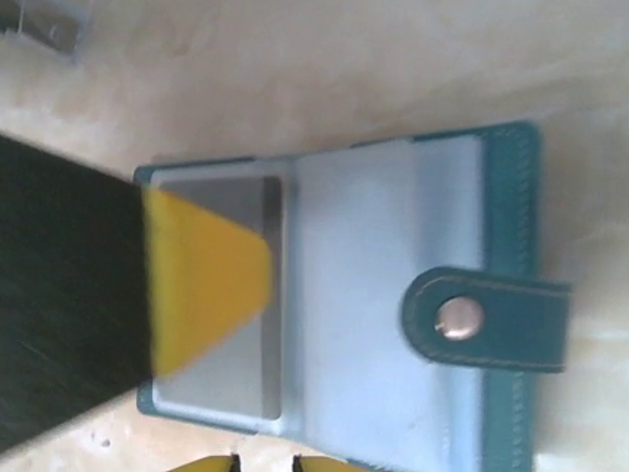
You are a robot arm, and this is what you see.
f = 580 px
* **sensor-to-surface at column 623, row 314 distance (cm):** 16.0
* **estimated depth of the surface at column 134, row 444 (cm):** 24.8
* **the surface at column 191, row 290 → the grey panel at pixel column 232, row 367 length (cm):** 10.9
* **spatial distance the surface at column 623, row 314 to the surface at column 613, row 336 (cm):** 0.7
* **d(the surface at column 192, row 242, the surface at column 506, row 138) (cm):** 9.0
